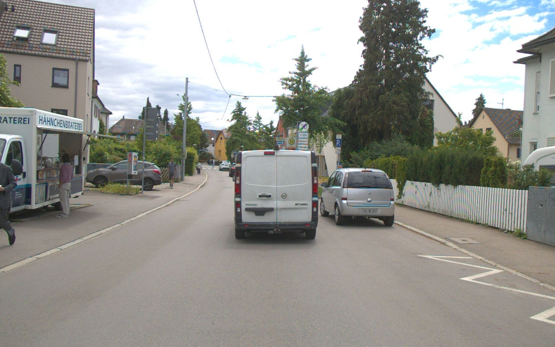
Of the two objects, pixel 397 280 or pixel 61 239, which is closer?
pixel 397 280

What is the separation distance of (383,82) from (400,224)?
20.9 meters

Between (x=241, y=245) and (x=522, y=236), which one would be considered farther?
(x=522, y=236)

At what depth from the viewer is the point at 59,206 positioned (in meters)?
14.7

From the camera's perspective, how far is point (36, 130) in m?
12.3

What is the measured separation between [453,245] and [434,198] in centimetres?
767

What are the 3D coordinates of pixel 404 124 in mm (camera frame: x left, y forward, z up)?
(-8139, 31015, 2971)

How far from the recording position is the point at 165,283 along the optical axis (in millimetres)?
6733

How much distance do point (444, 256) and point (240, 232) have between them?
13.8 ft

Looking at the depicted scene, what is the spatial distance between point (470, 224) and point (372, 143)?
63.7ft

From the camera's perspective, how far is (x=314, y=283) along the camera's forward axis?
6688 millimetres

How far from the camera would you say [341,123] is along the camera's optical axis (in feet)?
96.7

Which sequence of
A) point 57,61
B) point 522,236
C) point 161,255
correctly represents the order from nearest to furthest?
point 161,255 → point 522,236 → point 57,61

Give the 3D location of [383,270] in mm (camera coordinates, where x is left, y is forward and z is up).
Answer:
(-1669, 7685, -1456)

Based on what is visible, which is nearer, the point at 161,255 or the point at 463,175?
the point at 161,255

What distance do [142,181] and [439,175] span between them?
1837 cm

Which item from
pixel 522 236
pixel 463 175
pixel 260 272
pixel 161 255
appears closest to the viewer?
pixel 260 272

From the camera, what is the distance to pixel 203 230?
1260cm

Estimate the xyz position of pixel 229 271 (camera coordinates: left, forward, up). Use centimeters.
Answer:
(75, 761, -145)

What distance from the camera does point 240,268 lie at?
7801 millimetres

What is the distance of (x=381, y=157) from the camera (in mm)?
28313

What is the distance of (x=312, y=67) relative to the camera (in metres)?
29.3

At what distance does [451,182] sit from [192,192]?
60.0 ft
